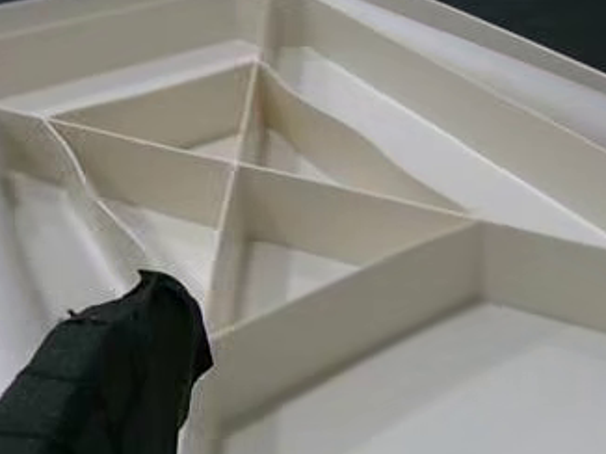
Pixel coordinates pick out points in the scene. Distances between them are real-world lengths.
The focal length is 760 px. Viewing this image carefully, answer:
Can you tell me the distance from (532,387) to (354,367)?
0.179 feet

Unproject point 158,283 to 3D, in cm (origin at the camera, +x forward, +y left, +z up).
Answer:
(9.5, 1.7, -0.7)

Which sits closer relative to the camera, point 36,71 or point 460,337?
point 460,337

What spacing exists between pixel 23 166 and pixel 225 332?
6.52 inches

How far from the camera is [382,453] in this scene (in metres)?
0.210

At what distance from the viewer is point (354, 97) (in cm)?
39.8

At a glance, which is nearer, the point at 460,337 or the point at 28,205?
the point at 460,337

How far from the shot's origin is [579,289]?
0.789 ft

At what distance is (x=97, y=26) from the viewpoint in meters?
0.437

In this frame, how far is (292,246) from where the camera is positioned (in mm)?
284

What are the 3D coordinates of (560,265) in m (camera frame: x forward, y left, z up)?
(0.241, -0.084, -0.012)

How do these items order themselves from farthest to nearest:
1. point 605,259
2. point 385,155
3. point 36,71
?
point 36,71
point 385,155
point 605,259

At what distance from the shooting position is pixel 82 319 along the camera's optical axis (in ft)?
0.279

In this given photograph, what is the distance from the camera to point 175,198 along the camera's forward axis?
1.001ft

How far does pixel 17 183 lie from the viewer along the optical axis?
1.079 ft

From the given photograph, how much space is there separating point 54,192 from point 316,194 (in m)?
0.117

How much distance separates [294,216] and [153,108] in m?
0.103

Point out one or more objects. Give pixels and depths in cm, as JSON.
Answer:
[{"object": "ribbed underside", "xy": [402, 345], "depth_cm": 24.1}]
